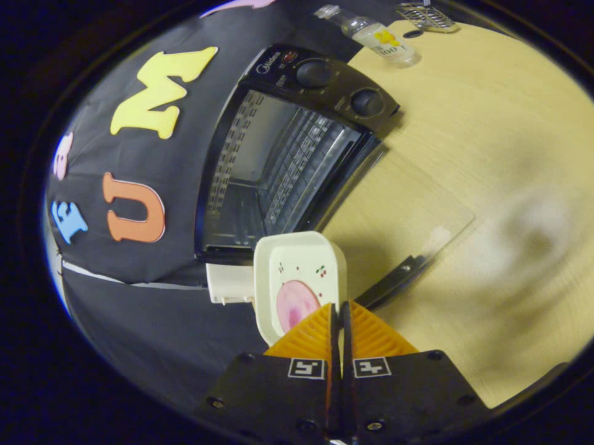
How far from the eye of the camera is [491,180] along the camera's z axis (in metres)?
0.11

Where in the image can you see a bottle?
(379, 40)

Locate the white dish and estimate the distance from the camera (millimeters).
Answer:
(299,277), 184 millimeters

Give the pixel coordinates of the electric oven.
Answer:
[286, 155]

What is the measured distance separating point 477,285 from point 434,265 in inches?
2.29

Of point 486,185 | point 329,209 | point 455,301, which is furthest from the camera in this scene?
point 329,209

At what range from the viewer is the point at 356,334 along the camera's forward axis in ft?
0.29

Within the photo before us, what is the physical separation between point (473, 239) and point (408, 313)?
0.13 meters

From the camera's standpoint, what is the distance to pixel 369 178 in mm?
258

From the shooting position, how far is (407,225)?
0.21m

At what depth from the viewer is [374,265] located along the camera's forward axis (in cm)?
24.6

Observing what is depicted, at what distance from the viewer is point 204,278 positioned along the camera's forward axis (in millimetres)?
943

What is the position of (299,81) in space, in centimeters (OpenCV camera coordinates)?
(-0.6, -14.6, 13.8)

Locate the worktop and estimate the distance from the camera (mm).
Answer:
(495, 155), 105 mm

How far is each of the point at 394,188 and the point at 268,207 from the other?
25.0 centimetres

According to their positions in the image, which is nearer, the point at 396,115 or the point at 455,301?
the point at 455,301

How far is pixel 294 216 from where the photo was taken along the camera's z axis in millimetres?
326

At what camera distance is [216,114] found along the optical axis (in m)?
0.45

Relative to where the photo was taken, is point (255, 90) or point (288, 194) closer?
point (255, 90)

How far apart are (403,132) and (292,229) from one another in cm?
23.8

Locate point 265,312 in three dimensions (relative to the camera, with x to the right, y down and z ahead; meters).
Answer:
(-0.042, 0.120, 0.213)
